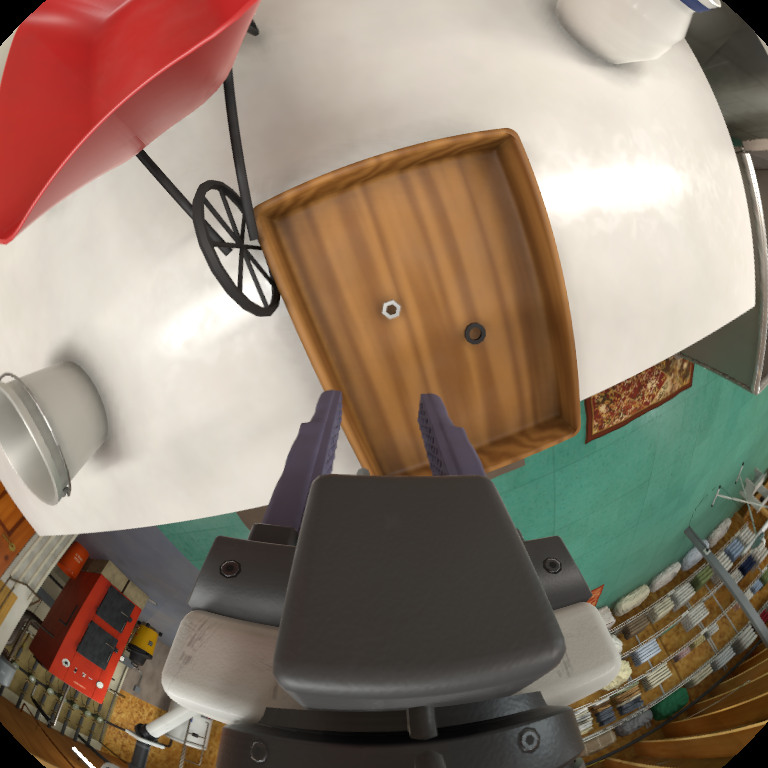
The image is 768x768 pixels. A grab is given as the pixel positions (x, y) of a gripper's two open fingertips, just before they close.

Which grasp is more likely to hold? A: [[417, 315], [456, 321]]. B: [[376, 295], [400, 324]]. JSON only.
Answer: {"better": "B", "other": "misses"}

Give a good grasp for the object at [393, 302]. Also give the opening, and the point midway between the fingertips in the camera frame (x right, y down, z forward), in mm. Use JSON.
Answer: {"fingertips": [[371, 315], [410, 300]], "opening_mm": 39, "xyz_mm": [6, -70, 281]}

